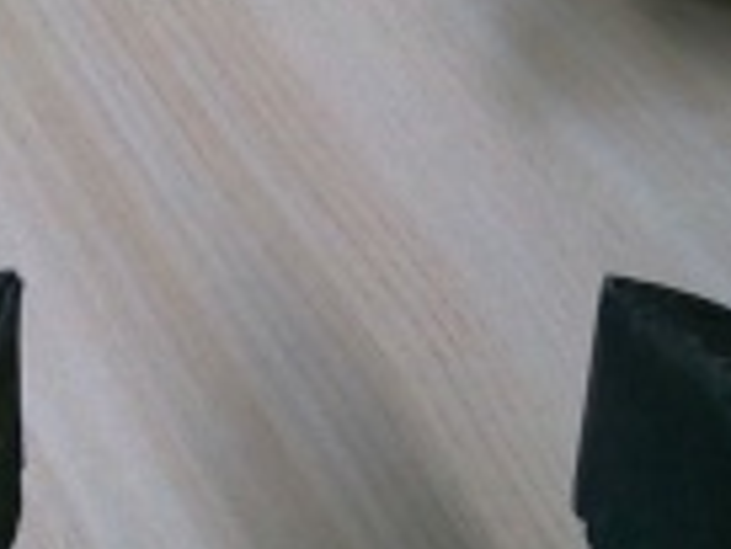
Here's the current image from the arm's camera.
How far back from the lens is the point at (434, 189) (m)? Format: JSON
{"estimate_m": 0.160}
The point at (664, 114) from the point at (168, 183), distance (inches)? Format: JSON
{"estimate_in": 2.7}
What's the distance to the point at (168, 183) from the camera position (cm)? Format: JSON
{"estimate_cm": 16.2}
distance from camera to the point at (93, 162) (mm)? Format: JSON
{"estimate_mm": 163}
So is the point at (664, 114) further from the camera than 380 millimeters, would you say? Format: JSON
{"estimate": false}
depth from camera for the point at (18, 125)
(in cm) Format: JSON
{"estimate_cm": 16.5}
